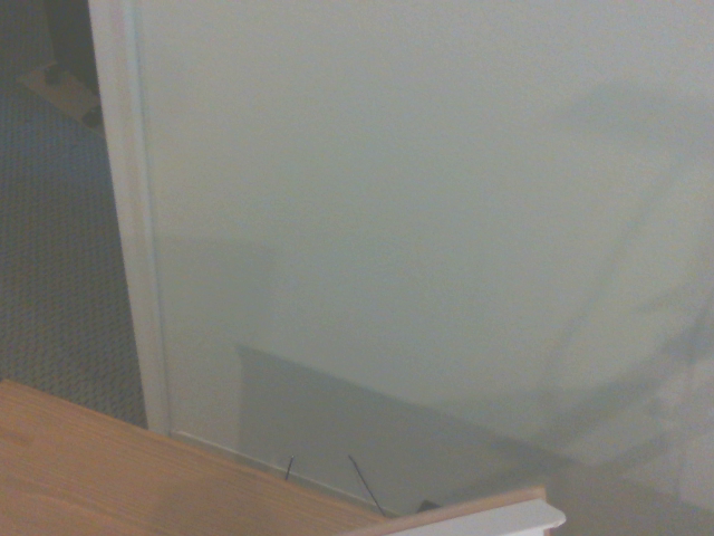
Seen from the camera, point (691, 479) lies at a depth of 90 cm.
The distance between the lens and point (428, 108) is 63 cm.
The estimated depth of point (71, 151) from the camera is 193 cm.
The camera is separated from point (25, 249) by 169 cm.
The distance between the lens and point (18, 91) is 207 cm.
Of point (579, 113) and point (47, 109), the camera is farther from point (47, 109).
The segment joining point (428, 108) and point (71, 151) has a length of 158 cm.
